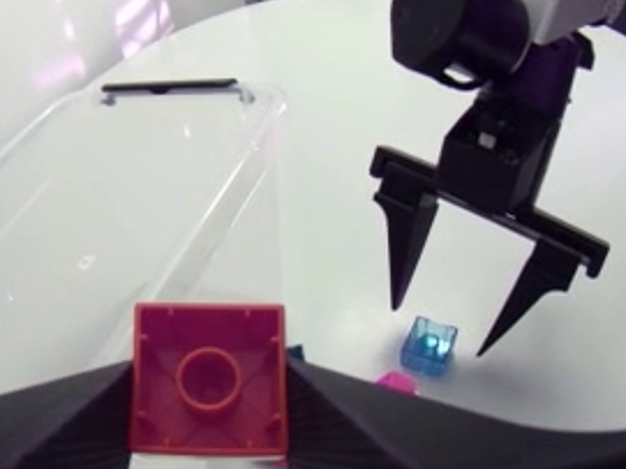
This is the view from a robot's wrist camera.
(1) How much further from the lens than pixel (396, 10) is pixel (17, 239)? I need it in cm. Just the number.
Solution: 5.6
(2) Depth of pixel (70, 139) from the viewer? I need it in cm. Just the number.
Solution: 35.3
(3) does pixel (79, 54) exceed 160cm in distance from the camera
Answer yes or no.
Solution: No
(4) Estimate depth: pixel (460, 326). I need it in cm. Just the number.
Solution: 37.9
